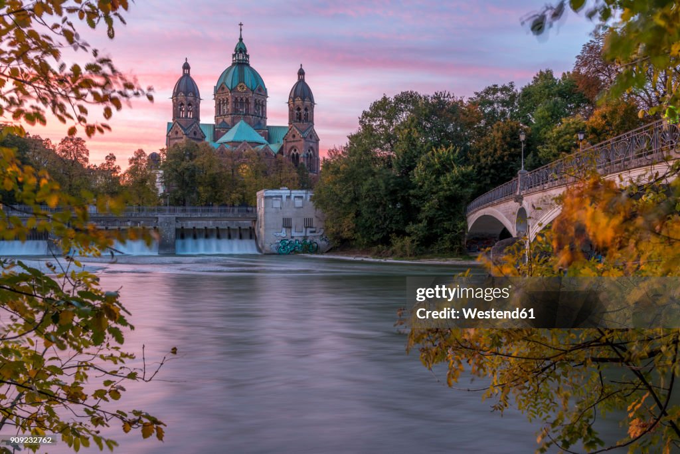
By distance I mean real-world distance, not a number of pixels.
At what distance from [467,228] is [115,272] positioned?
31.3 metres

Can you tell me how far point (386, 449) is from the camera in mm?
9992

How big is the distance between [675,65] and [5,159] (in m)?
3.69

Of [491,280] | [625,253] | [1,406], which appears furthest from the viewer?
[491,280]

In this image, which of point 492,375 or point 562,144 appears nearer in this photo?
point 492,375

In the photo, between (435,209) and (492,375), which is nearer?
(492,375)

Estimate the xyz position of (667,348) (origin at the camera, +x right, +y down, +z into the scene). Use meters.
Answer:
(2.18, 0.81, 4.65)

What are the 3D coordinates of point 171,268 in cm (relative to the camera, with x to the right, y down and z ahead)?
(-1281, 313, 5312)

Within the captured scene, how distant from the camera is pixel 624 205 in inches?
110

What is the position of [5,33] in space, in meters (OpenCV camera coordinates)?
(-1.87, -1.08, 3.91)

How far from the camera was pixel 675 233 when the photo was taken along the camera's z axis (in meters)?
3.19

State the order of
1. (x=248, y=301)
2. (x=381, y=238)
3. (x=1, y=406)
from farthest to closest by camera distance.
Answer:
(x=381, y=238)
(x=248, y=301)
(x=1, y=406)

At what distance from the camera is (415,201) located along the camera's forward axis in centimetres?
6450

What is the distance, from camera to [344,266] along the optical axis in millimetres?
55562

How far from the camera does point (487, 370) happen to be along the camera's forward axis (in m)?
5.46

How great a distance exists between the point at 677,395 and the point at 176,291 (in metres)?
25.8

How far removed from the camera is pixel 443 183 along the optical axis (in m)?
61.4

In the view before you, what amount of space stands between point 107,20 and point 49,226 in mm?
1292

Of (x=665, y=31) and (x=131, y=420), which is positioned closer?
(x=665, y=31)

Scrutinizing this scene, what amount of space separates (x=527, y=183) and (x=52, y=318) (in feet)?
120

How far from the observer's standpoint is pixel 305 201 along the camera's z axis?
3130 inches

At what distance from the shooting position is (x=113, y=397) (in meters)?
4.09

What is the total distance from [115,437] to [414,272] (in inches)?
1525
